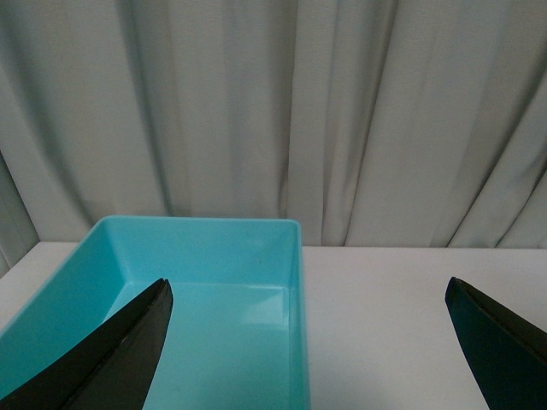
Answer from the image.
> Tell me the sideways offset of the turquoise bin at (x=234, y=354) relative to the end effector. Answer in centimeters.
5.1 left
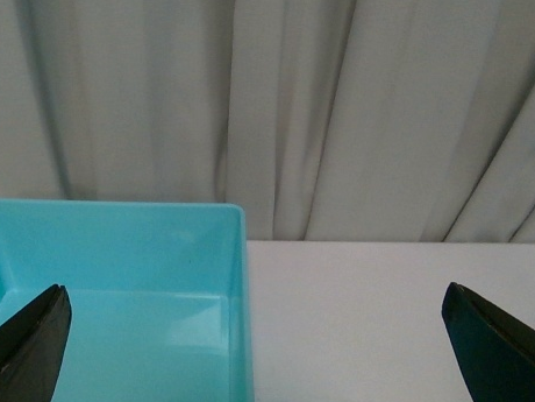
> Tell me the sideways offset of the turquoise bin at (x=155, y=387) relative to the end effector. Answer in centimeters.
5.1 left
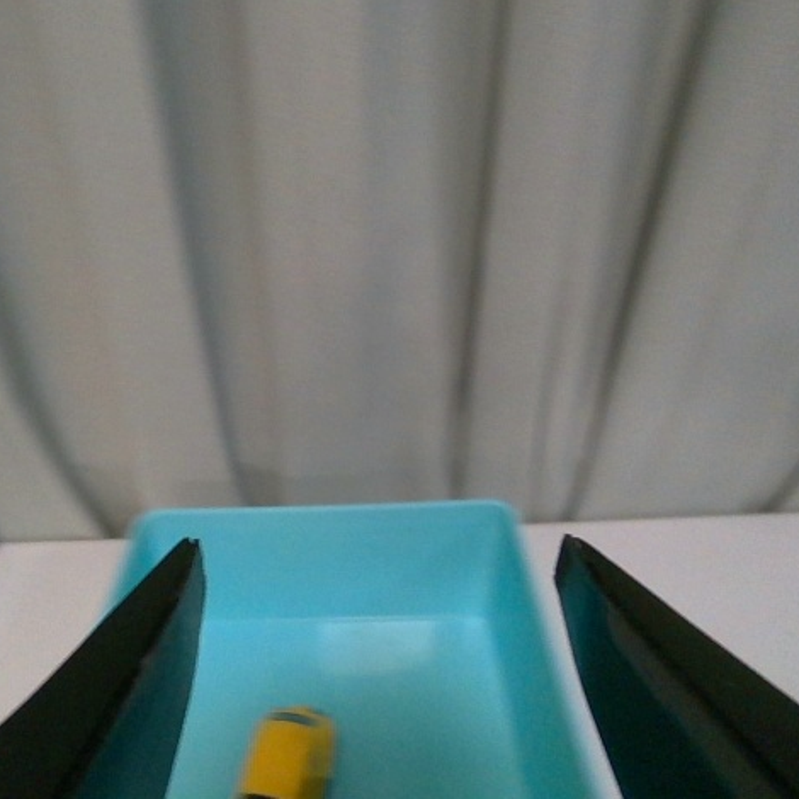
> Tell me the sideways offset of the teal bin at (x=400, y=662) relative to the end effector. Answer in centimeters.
5.5 right
